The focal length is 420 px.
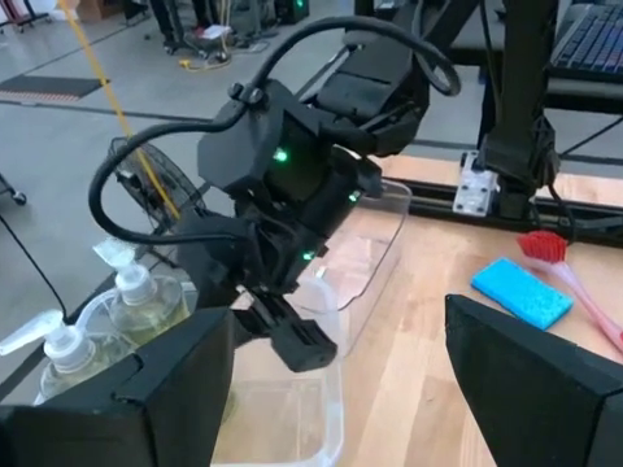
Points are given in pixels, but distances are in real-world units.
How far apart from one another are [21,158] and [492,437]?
3636 millimetres

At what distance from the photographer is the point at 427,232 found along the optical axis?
67.1cm

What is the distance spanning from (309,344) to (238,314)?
67 mm

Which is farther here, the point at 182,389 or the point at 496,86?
the point at 496,86

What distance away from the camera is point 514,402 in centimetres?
7.8

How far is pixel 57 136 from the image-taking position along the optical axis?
318.2 cm

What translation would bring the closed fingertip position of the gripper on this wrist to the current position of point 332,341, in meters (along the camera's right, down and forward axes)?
(0.011, 0.068, 0.233)

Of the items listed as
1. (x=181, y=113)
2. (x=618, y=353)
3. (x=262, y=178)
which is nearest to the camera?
(x=262, y=178)

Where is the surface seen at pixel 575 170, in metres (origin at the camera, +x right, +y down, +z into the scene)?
(1.424, -0.339, 2.306)

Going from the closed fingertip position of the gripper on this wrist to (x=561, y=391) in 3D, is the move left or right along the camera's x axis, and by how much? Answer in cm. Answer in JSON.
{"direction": "right", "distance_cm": 3.2}

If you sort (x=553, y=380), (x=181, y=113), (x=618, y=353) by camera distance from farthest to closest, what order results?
(x=181, y=113), (x=618, y=353), (x=553, y=380)

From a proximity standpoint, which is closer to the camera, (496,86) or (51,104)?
(496,86)

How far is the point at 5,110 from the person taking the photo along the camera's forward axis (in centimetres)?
374.0

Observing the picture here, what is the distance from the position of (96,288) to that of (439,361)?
1801 millimetres

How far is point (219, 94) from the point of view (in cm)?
349.5

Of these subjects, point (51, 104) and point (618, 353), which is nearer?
point (618, 353)

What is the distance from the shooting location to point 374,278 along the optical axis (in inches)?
23.88

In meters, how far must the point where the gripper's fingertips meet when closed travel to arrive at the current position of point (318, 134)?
0.21

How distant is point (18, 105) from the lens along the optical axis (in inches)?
149.30

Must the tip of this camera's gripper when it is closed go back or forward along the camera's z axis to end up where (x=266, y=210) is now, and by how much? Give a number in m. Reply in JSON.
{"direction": "forward", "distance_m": 0.192}

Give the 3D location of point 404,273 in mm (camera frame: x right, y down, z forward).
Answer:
(133, 57, 610)

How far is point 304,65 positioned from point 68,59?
2854mm

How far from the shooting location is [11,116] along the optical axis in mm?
3618

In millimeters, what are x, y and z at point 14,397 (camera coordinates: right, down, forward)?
(-1094, 605, 1489)

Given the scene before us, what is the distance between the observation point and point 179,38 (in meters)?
4.52

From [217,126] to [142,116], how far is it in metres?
3.48

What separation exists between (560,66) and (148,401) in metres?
1.04
